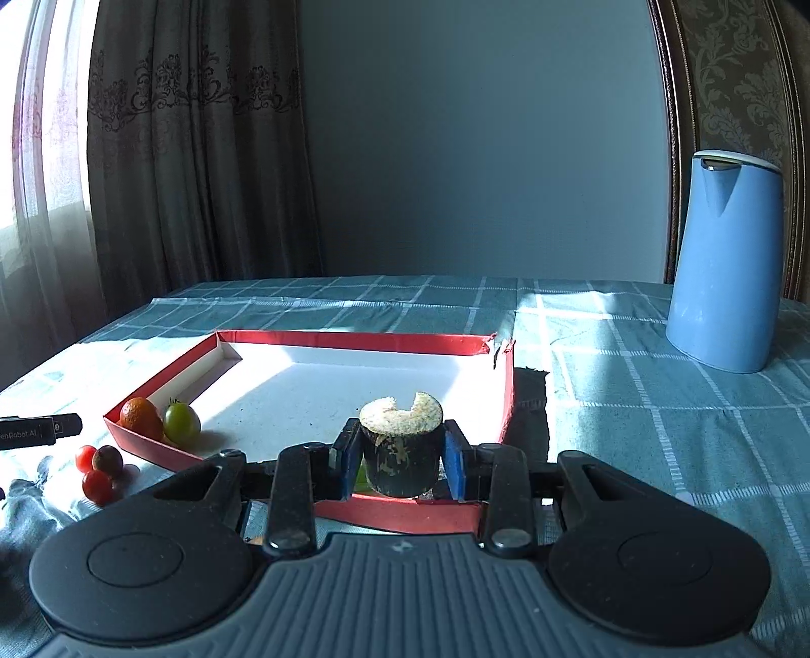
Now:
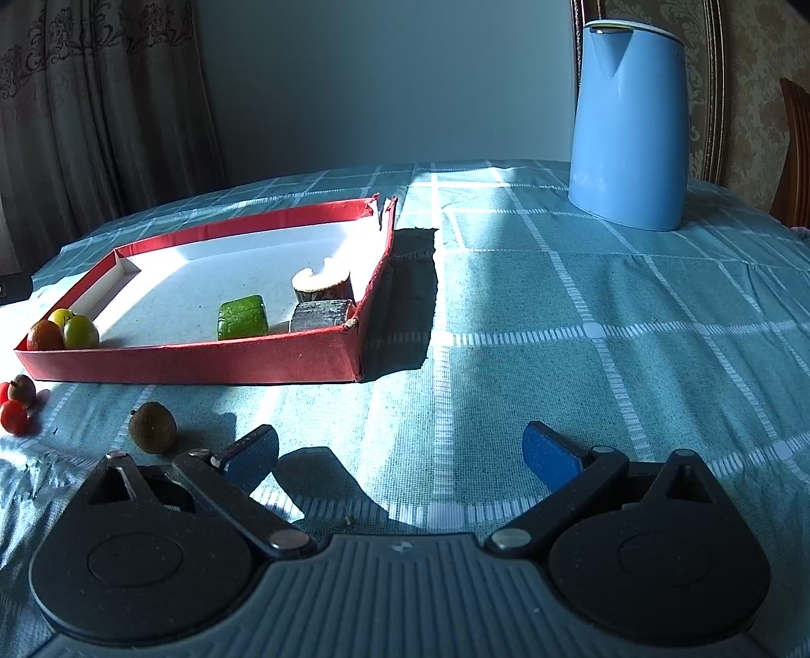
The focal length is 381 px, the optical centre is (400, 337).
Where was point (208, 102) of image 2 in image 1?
[310, 176]
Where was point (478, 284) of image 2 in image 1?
[586, 444]
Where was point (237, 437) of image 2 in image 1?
hidden
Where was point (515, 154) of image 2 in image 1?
[612, 265]
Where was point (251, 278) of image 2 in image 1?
[365, 403]
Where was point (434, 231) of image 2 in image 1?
[545, 374]
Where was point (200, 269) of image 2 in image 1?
[308, 376]
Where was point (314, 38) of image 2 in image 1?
[419, 127]
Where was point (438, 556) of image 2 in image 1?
on the gripper
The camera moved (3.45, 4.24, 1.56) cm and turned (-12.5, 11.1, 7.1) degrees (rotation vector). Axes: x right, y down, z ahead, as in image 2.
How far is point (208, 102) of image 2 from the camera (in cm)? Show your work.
Match in image 1: (310, 176)
Lens distortion: too large to triangulate
Depth by eye ≈ 107.1 cm
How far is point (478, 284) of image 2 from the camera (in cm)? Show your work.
Match in image 1: (586, 444)
Lens distortion: too large to triangulate
Depth by eye ≈ 25.4 cm
